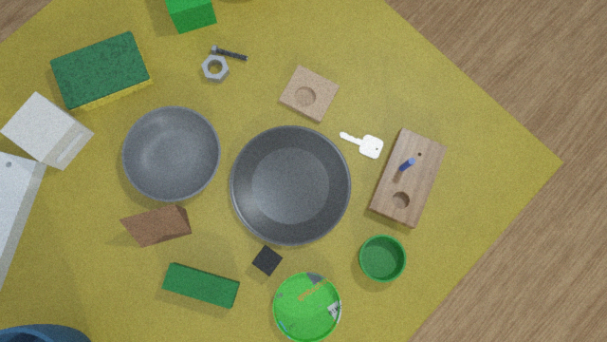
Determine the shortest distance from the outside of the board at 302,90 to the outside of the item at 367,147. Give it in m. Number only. 0.031
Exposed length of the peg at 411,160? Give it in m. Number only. 0.048
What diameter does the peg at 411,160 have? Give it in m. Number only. 0.008
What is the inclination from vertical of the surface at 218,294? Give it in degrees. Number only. 90
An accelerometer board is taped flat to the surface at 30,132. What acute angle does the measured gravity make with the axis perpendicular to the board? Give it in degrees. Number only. 0
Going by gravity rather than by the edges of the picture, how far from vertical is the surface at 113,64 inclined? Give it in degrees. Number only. 90
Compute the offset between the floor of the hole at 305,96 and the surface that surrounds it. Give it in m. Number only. 0.008
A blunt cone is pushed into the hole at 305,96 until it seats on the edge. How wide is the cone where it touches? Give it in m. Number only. 0.029
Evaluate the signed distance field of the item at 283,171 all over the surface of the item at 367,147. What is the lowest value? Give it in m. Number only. 0.018
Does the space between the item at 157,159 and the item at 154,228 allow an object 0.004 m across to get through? yes
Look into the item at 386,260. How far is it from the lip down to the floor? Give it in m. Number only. 0.026
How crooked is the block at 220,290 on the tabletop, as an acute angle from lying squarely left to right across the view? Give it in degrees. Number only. 16
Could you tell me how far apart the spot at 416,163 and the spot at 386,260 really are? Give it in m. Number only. 0.131
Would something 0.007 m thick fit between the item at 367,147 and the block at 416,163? yes
